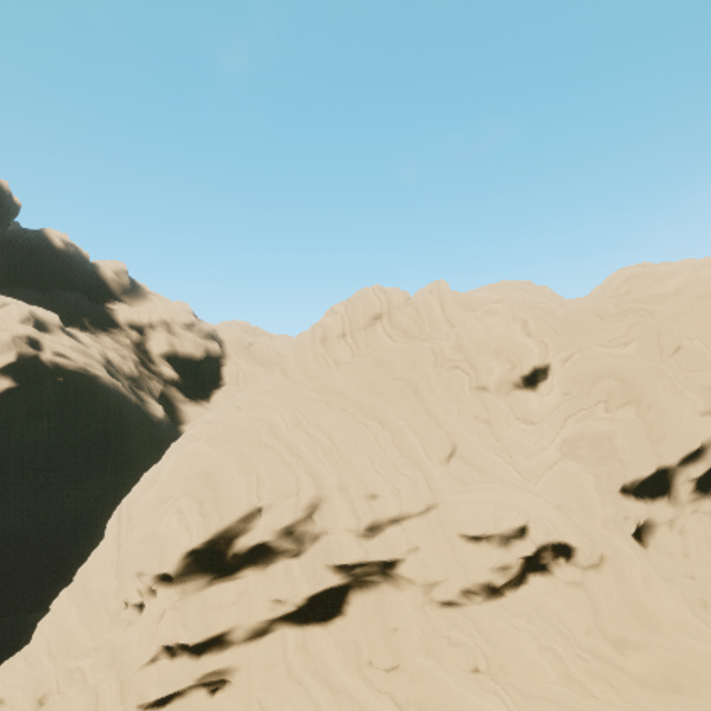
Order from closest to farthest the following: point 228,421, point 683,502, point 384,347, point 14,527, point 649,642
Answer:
point 649,642 → point 683,502 → point 228,421 → point 384,347 → point 14,527

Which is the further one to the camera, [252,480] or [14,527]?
[14,527]

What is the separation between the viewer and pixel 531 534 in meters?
26.0

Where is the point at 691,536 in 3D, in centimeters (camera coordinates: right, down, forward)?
(1707, 927, 2640)

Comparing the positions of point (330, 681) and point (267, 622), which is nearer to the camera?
point (330, 681)

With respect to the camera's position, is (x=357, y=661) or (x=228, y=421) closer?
(x=357, y=661)

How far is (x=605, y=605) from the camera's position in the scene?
24.7 metres

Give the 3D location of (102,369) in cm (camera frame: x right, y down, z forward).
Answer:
(-3285, 218, 7067)

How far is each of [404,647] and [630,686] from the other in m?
10.2

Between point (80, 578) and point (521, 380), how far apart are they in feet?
107

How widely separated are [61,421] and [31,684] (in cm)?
3886

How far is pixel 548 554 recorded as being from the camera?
26.0 m

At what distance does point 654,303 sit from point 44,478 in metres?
62.9

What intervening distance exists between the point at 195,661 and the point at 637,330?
101 feet

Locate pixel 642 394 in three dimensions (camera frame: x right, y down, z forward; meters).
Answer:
(15.05, 2.18, 28.10)

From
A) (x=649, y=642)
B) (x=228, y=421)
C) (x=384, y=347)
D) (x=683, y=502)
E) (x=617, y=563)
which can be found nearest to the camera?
(x=649, y=642)

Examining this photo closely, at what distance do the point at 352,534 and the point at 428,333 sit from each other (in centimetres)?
1820

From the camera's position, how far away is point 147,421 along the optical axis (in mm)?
76450

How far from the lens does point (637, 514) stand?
26.4 metres

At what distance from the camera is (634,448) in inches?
1068

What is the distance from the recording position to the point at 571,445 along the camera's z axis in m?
28.7

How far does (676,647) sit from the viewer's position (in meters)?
22.3

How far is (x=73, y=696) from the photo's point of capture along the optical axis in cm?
2918
